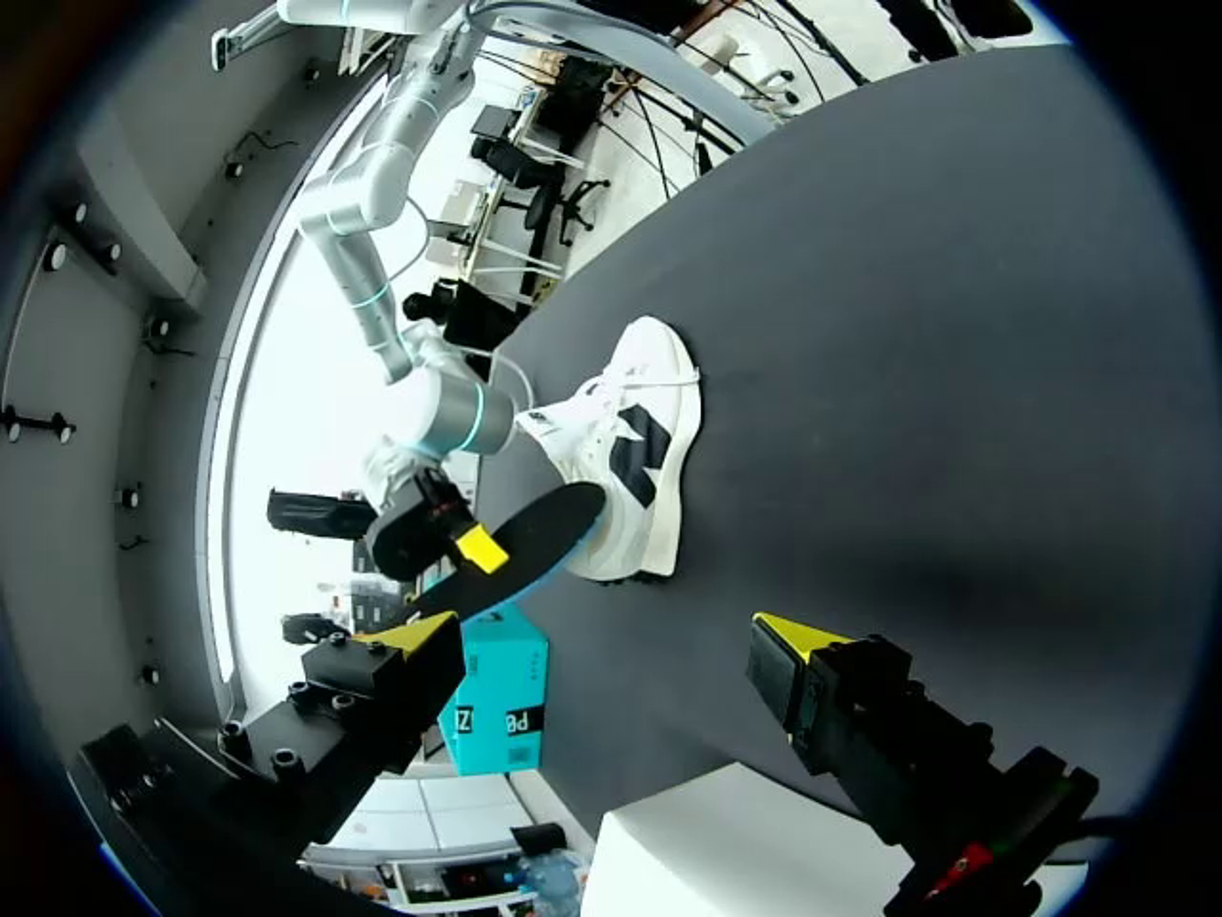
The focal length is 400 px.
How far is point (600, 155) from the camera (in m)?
2.906
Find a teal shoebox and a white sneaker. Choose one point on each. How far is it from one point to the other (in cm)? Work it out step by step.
Teal shoebox: at (489, 721), depth ~ 55.9 cm
White sneaker: at (625, 430), depth ~ 38.8 cm
Offset in the image plane ~ 50.6 cm
Depth offset = 55.9 - 38.8 = 17.1 cm
Straight-line distance = sqrt(offset in the image plane**2 + depth offset**2) = sqrt(50.6**2 + 17.1**2) = 53.4 cm
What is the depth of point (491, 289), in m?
3.459
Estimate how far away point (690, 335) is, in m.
0.434
